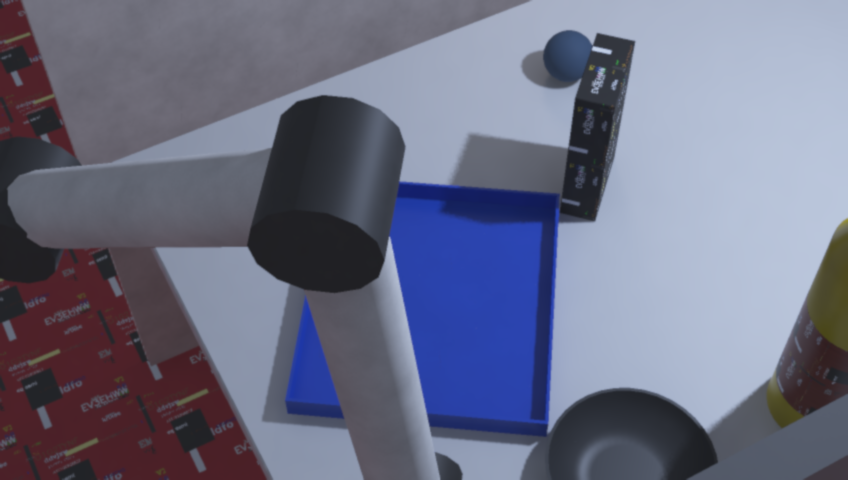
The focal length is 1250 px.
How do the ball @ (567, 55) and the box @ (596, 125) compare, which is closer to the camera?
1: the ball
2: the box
2
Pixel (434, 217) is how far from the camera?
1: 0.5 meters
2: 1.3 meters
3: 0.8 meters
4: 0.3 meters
2
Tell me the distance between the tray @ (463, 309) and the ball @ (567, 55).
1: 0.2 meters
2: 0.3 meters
2
